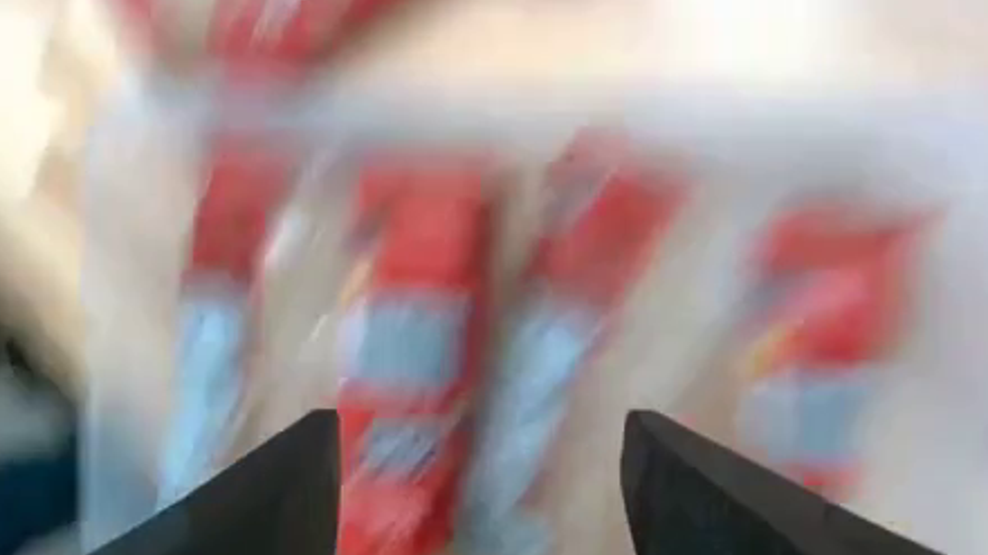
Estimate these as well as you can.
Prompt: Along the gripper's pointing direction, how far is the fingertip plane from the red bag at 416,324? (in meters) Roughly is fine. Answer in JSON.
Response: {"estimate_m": 0.12}

